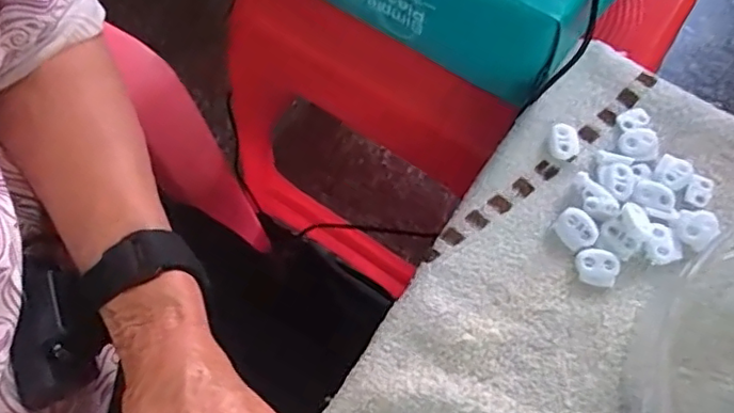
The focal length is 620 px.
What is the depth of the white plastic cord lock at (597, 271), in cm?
33.2
